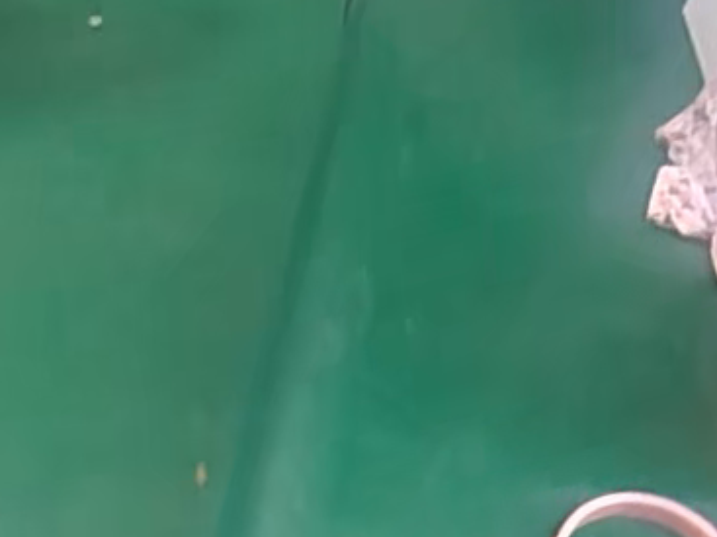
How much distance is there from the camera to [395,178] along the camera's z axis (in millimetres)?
640

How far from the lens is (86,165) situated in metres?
1.636

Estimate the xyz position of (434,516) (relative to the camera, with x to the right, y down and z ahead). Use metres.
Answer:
(0.034, 0.110, 0.524)

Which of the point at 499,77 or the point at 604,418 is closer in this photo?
the point at 604,418

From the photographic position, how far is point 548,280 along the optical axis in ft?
2.013

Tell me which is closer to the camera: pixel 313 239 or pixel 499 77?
pixel 313 239

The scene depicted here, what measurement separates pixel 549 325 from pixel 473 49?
216 millimetres

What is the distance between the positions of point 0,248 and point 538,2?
3.208ft

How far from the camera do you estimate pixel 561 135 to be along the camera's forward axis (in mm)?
710

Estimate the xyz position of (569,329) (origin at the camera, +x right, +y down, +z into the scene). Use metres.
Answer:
(0.102, 0.030, 0.588)

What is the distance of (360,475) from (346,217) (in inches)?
5.64

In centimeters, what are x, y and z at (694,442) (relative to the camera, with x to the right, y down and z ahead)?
(15.4, 8.0, 55.8)

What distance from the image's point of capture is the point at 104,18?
1832 mm

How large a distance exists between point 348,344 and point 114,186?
111.1 centimetres

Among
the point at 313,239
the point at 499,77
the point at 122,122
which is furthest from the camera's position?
the point at 122,122

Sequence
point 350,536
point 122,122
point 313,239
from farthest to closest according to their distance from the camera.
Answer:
1. point 122,122
2. point 313,239
3. point 350,536

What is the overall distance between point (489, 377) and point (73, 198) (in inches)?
44.74

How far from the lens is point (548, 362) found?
57.3cm

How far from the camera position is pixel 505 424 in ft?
1.801

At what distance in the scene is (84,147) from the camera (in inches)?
64.63

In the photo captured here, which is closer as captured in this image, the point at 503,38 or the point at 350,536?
the point at 350,536

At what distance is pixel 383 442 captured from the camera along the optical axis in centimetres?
54.4

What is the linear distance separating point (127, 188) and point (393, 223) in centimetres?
106.0
